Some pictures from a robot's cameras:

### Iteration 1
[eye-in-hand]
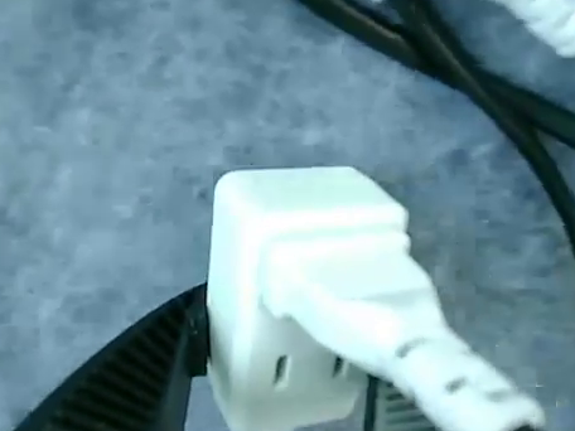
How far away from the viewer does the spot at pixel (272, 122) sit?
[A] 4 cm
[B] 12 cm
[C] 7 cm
[B] 12 cm

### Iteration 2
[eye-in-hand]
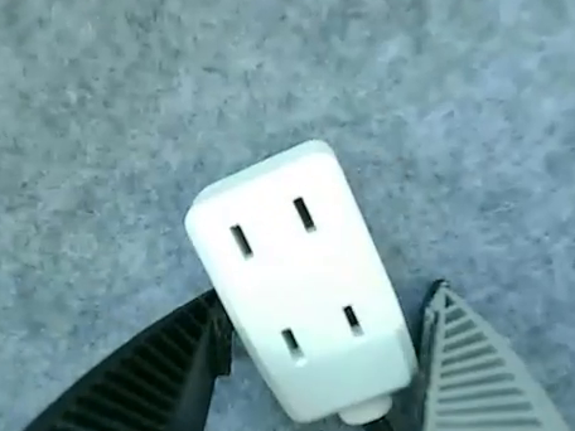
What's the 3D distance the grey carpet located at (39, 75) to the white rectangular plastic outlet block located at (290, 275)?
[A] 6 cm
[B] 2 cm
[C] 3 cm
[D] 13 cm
[A] 6 cm
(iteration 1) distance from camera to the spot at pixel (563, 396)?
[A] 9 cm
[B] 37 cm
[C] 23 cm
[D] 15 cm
[D] 15 cm
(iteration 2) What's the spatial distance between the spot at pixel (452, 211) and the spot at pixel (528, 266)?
2 cm
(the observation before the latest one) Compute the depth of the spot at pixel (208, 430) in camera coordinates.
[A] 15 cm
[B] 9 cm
[A] 15 cm
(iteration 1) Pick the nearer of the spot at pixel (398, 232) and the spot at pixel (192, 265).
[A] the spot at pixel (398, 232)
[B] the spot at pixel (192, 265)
[A] the spot at pixel (398, 232)
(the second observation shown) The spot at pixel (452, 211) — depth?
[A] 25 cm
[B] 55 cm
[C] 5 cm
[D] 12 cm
[D] 12 cm
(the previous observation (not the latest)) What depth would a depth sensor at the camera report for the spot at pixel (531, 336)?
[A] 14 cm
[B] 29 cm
[A] 14 cm
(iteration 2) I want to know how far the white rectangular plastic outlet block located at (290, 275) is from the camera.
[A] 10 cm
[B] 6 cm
[A] 10 cm
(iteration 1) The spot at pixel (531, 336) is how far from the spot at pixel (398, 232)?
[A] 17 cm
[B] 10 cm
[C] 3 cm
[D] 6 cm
[D] 6 cm
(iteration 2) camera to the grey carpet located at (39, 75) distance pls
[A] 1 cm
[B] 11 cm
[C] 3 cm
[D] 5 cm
[B] 11 cm
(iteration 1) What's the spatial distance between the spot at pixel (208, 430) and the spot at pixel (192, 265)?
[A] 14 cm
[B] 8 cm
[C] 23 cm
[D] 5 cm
[D] 5 cm
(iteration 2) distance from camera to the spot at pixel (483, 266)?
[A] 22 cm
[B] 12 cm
[B] 12 cm
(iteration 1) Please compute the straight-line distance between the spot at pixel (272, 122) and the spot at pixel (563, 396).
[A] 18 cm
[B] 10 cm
[B] 10 cm
